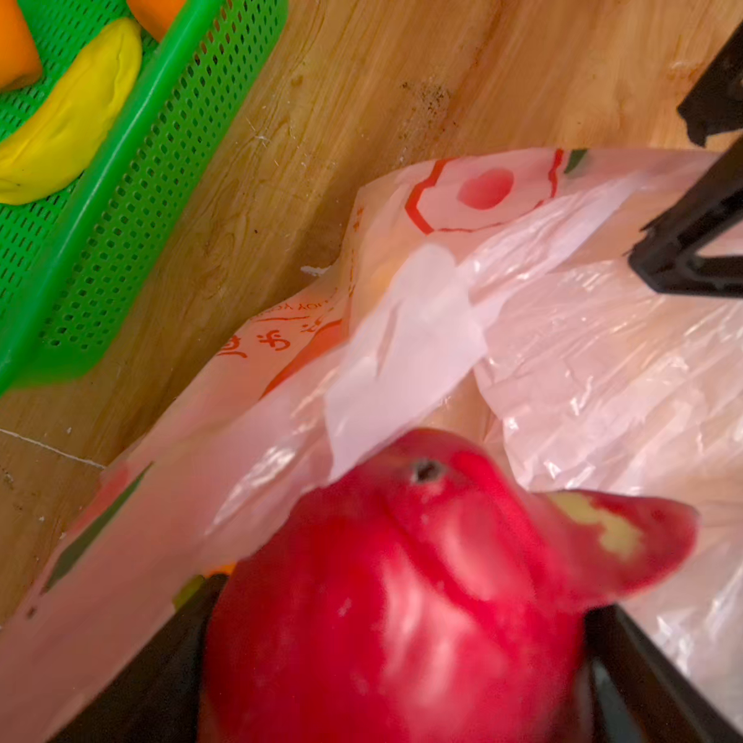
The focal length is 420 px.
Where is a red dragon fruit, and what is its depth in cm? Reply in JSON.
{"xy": [394, 578], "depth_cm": 6.6}
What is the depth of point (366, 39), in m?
0.296
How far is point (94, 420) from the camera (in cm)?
27.2
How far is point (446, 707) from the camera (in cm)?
6.3
